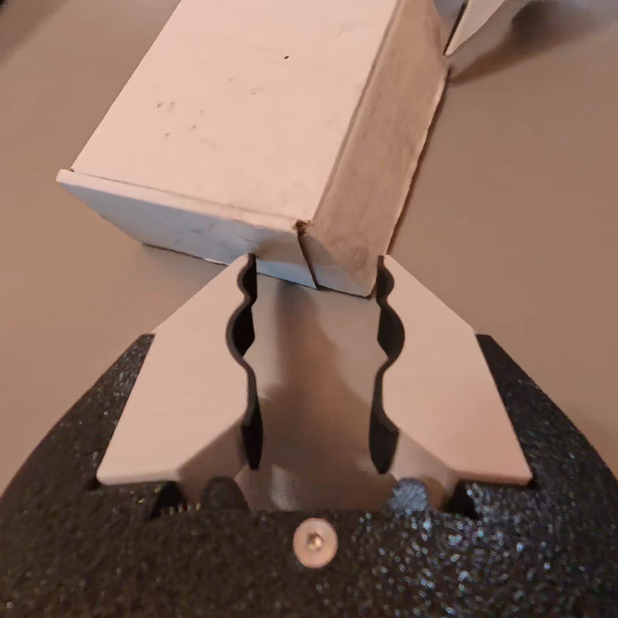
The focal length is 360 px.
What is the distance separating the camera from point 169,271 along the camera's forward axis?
186 mm

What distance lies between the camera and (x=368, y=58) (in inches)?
5.46

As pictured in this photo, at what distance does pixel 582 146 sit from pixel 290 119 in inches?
5.78

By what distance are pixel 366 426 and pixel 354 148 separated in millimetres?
109

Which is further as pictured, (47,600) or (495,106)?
(495,106)

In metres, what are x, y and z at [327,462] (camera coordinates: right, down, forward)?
(0.007, 0.061, 0.145)

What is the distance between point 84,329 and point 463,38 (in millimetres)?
239

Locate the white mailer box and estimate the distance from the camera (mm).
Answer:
[256, 100], 143 mm

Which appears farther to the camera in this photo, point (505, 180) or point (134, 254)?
point (134, 254)

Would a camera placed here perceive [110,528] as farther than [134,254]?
No

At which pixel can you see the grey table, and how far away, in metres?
[585,238], 0.157 metres

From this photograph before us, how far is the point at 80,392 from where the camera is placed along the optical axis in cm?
17.2

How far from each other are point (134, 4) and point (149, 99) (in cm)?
19.7

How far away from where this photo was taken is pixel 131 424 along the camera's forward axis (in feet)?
0.238

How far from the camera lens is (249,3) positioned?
0.163 metres

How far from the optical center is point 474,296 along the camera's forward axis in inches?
6.16

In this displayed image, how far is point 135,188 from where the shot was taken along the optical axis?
137 millimetres

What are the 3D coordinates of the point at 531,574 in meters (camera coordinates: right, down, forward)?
(0.029, 0.035, 0.048)

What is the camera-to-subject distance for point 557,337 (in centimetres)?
14.6
